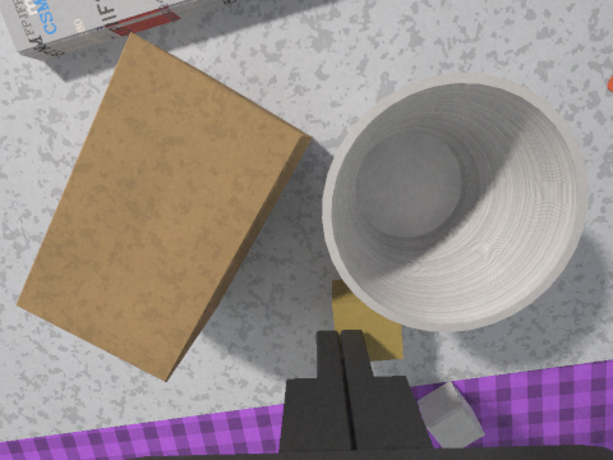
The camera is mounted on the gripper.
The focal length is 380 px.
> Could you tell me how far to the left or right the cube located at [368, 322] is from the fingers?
right by 0.5 in
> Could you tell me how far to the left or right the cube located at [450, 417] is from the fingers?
right by 2.3 in
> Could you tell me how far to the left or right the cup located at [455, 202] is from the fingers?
right by 2.3 in
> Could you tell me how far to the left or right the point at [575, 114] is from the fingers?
right by 4.5 in
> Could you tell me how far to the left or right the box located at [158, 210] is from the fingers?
left by 2.6 in
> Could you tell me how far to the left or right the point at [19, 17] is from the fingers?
left by 5.6 in
